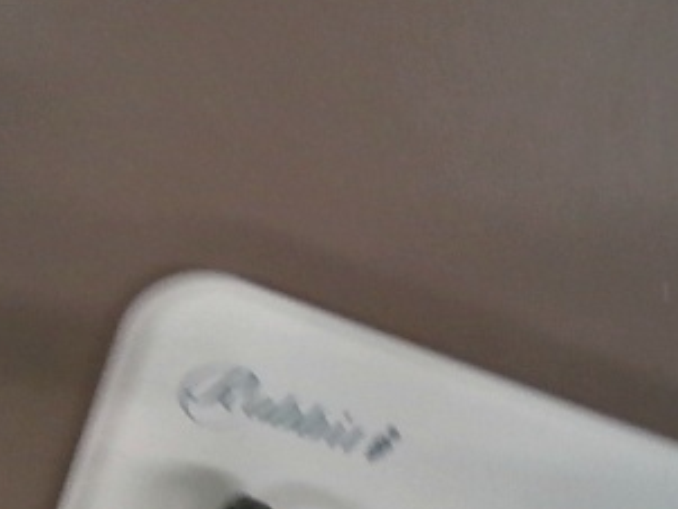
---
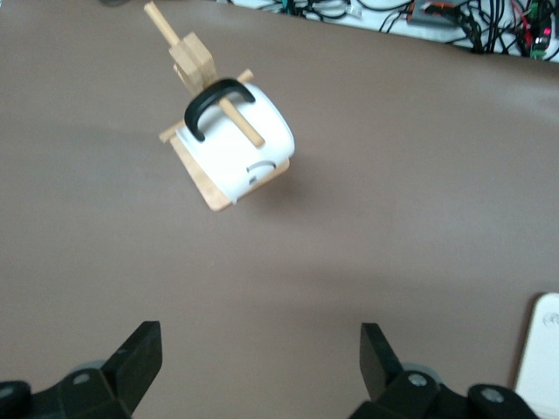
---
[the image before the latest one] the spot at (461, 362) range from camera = 13.5 inches
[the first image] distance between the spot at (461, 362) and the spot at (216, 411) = 3.9 inches
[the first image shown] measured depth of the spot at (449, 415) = 13.6 inches
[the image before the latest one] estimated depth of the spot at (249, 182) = 12.8 inches
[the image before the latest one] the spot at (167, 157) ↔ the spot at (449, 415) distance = 5.8 inches
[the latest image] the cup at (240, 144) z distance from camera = 12.1 inches
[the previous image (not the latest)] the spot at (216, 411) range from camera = 13.3 inches
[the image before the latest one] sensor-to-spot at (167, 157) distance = 12.6 inches
